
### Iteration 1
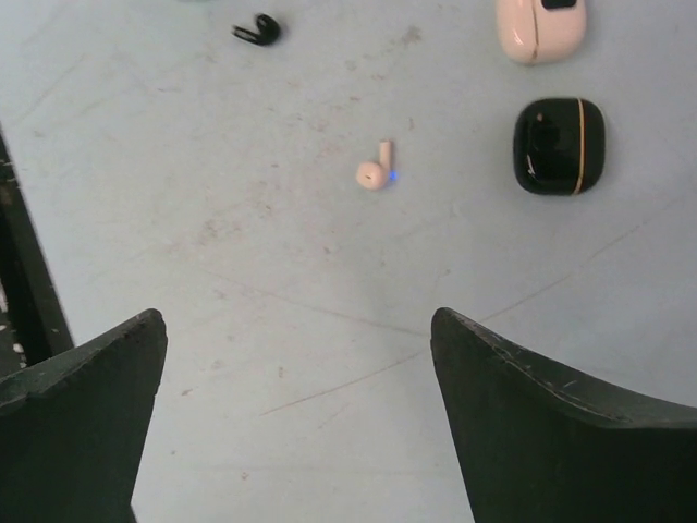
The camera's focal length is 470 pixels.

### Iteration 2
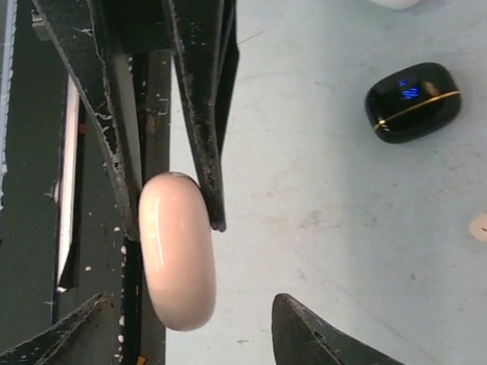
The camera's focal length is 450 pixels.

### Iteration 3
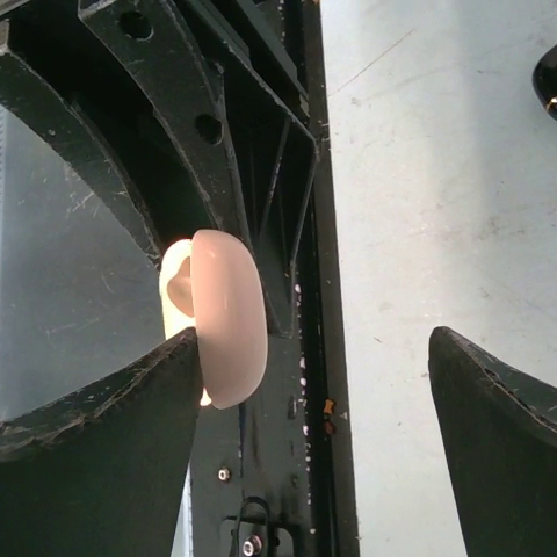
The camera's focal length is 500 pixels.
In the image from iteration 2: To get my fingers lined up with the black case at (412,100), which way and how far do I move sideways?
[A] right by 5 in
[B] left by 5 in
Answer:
A
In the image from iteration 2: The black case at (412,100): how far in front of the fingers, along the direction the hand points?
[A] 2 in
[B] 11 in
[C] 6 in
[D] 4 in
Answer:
C
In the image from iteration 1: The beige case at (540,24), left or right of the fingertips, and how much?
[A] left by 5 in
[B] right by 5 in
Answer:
B
